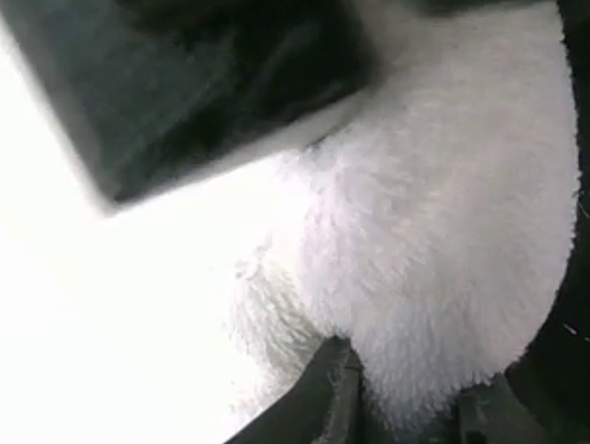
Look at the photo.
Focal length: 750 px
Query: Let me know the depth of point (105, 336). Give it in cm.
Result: The camera sees point (105, 336) at a depth of 19.6 cm.
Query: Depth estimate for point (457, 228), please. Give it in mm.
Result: The depth of point (457, 228) is 128 mm.
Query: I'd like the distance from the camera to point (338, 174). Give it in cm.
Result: Seen from the camera, point (338, 174) lies at a depth of 13.1 cm.
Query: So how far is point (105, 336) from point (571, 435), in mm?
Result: Point (105, 336) and point (571, 435) sit about 115 mm from each other.
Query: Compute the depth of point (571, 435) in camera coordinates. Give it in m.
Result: Point (571, 435) sits 0.156 m from the camera.
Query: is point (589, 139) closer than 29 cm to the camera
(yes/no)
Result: yes
